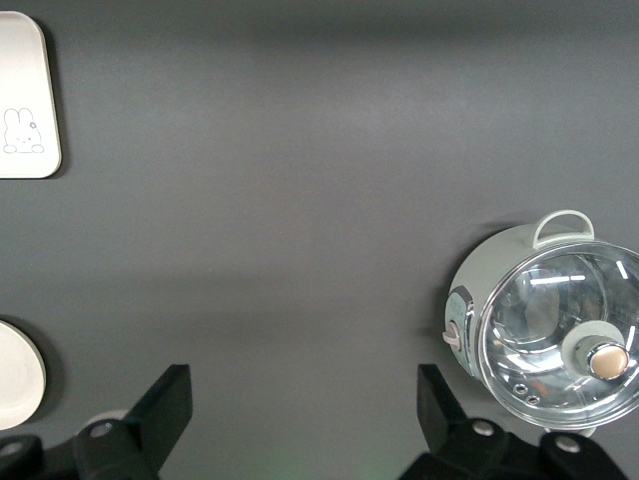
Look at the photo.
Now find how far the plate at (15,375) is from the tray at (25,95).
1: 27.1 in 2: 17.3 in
2
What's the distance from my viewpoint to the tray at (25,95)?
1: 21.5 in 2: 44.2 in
1
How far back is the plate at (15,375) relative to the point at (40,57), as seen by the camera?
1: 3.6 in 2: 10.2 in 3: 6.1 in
1
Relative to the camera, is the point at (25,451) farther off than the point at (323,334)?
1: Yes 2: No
2
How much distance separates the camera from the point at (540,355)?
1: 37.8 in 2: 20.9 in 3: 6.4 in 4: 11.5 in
2
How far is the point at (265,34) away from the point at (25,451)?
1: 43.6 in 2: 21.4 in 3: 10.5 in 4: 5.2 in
2
